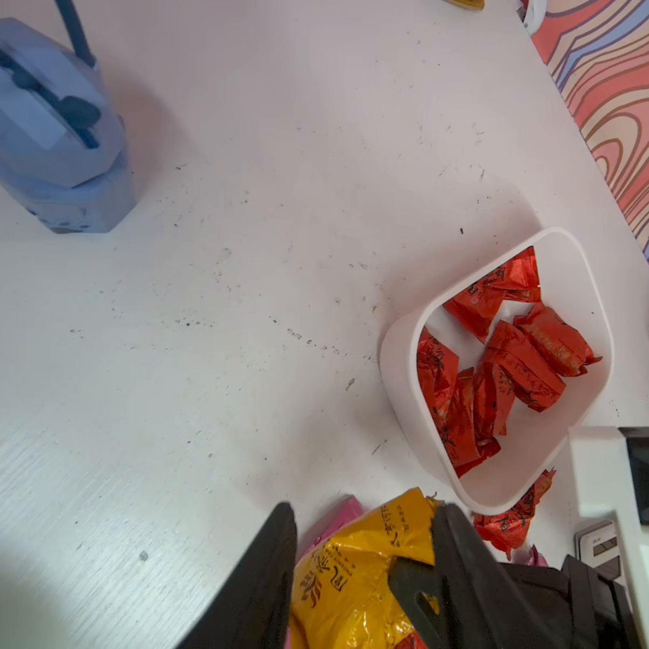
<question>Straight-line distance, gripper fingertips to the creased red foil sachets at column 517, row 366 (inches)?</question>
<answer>11.4</answer>
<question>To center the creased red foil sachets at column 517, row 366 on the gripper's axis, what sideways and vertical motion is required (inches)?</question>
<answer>5.8 to the right and 4.1 down</answer>
